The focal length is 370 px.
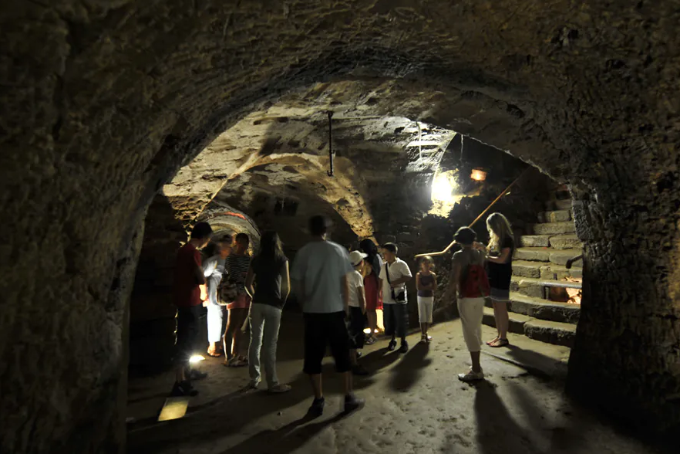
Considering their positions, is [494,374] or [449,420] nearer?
[449,420]

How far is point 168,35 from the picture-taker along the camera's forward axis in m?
1.56

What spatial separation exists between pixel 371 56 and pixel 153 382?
3960mm

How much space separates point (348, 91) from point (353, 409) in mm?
3126

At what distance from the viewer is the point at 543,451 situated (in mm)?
2311

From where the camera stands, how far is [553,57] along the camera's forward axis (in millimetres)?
2319

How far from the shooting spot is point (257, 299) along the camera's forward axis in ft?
11.3

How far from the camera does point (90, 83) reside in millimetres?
1437

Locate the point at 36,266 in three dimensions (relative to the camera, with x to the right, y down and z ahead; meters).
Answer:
(-1.10, 0.15, 1.40)

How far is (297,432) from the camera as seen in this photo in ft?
8.78

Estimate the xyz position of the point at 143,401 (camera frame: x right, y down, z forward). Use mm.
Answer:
(-1824, 1630, 3484)

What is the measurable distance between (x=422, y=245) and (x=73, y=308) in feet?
18.3

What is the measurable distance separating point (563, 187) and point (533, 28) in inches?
265

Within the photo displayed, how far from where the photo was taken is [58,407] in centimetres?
149

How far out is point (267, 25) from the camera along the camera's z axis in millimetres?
1789

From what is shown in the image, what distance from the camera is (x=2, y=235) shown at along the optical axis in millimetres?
1301

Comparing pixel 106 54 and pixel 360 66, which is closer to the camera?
pixel 106 54

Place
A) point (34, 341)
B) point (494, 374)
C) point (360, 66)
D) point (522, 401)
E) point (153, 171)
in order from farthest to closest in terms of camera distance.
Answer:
point (494, 374), point (522, 401), point (360, 66), point (153, 171), point (34, 341)

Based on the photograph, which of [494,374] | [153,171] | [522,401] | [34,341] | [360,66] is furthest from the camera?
[494,374]

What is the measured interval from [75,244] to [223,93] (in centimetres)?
112

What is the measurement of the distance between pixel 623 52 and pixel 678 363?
6.45 ft

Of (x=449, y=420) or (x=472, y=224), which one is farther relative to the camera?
(x=472, y=224)

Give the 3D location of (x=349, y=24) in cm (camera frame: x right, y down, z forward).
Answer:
(6, -107, 199)
